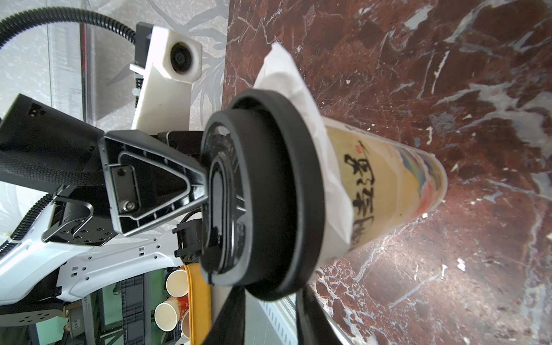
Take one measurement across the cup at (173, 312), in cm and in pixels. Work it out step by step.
Physical span ≈ 8.3 cm
Opposite edges: (162, 302), (181, 318)
Span in the image = √((181 − 162)² + (318 − 302)²) = 25 px
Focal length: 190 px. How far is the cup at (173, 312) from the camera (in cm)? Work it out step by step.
Depth = focal length × physical span / span in the image = 190 × 8.3 / 25 = 63.1 cm
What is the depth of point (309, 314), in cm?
6.9
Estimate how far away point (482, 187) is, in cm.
14.6
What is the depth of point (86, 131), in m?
0.178
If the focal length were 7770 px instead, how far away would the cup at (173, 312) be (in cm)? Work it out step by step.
Depth = focal length × physical span / span in the image = 7770 × 8.3 / 25 = 2579.6 cm
